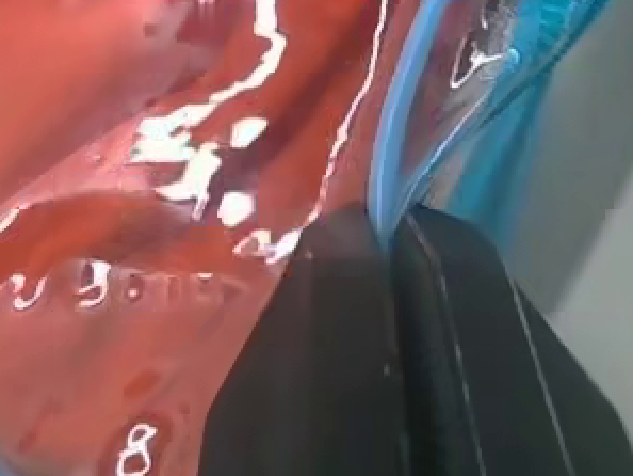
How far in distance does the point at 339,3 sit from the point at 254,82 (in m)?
0.018

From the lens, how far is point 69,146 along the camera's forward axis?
142 millimetres

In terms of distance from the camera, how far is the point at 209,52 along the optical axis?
5.41 inches

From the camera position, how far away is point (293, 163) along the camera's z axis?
0.423 feet

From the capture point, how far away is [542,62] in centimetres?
10.4

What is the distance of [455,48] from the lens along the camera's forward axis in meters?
0.098

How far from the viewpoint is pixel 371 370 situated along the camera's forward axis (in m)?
0.065

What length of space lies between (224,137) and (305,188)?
1.6cm

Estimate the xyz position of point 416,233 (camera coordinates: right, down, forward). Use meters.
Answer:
(0.010, 0.000, 0.081)

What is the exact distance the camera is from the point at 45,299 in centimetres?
13.5

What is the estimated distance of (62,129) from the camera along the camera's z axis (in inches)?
5.66

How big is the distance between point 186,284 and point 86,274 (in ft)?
0.057

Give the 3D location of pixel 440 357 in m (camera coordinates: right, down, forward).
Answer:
(0.010, 0.009, 0.067)

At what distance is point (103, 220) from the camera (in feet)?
0.439

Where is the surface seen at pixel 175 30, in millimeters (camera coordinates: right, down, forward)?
(-24, -35, 140)

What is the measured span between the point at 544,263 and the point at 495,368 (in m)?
0.074
